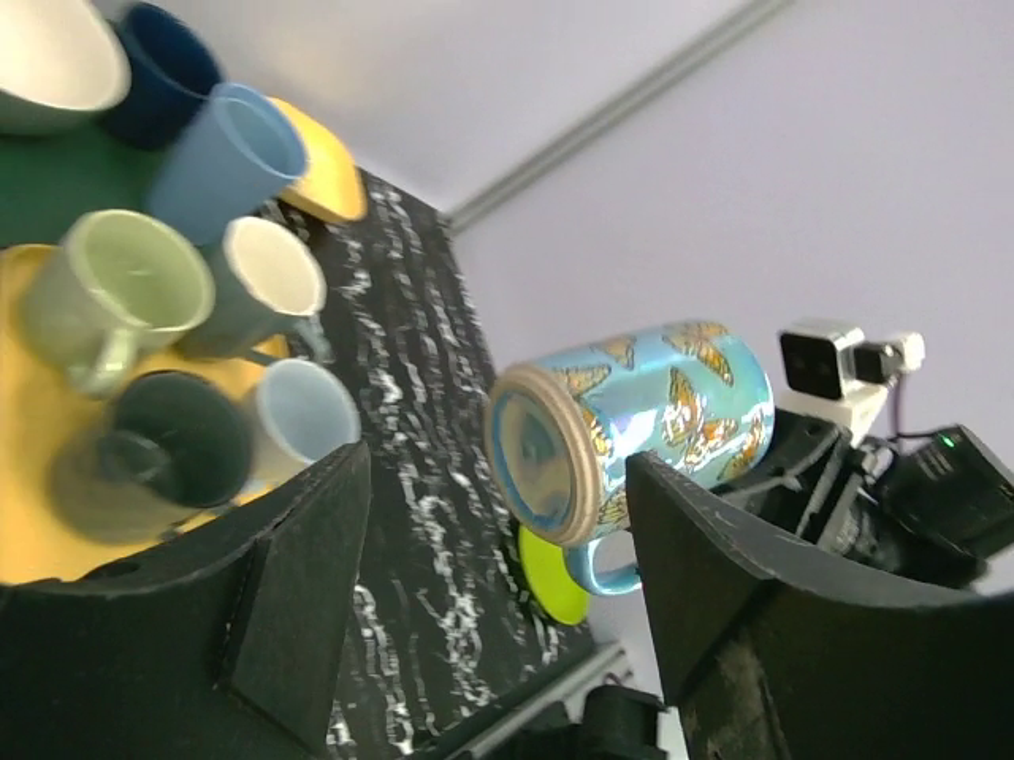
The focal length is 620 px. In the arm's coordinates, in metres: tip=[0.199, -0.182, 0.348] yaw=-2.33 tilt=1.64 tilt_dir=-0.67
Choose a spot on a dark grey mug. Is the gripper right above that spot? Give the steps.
Dark grey mug: at (270, 277)
Where the gripper would land: left of the image
Offset right in the image ≈ 0.000 m
Offset up in the image ≈ 0.286 m
Image right, in the arm's axes = (cos(yaw), sin(yaw)) = (cos(-2.33), sin(-2.33)) = (-0.688, -0.725)
Image up, in the arm's axes = (-sin(yaw), cos(yaw)) = (0.725, -0.688)
Move = offset right · image right + offset up · image up = 0.000 · (-0.688, -0.725) + 0.286 · (0.725, -0.688) = (0.207, -0.197) m
Target = tip + move = (0.199, -0.182) + (0.207, -0.197) = (0.406, -0.379) m
Distance to move = √(0.207² + (-0.197)²) = 0.286 m
Lined up (within 0.02 m)? 0.286 ≥ 0.02, so no
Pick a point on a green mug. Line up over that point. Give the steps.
Green mug: at (124, 285)
Where the gripper would land: left of the image
Offset right in the image ≈ -0.062 m (as if seen from straight overhead; perspective puts the point's pixel right of the landing spot)
Offset up in the image ≈ 0.268 m
Image right, in the arm's axes = (cos(yaw), sin(yaw)) = (cos(-2.33), sin(-2.33)) = (-0.688, -0.725)
Image up, in the arm's axes = (-sin(yaw), cos(yaw)) = (0.725, -0.688)
Move = offset right · image right + offset up · image up = -0.062 · (-0.688, -0.725) + 0.268 · (0.725, -0.688) = (0.237, -0.139) m
Target = tip + move = (0.199, -0.182) + (0.237, -0.139) = (0.436, -0.321) m
Distance to move = √(0.237² + (-0.139)²) = 0.275 m
Lined up before moving (within 0.02 m)? 0.275 ≥ 0.02, so no
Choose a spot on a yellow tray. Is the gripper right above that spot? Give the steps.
Yellow tray: at (43, 412)
Where the gripper would land: left of the image
Offset right in the image ≈ -0.049 m (as if seen from straight overhead; perspective puts the point's pixel right of the landing spot)
Offset up in the image ≈ 0.174 m
Image right, in the arm's axes = (cos(yaw), sin(yaw)) = (cos(-2.33), sin(-2.33)) = (-0.688, -0.725)
Image up, in the arm's axes = (-sin(yaw), cos(yaw)) = (0.725, -0.688)
Move = offset right · image right + offset up · image up = -0.049 · (-0.688, -0.725) + 0.174 · (0.725, -0.688) = (0.160, -0.084) m
Target = tip + move = (0.199, -0.182) + (0.160, -0.084) = (0.359, -0.266) m
Distance to move = √(0.160² + (-0.084)²) = 0.181 m
Lined up (within 0.02 m)? 0.181 ≥ 0.02, so no
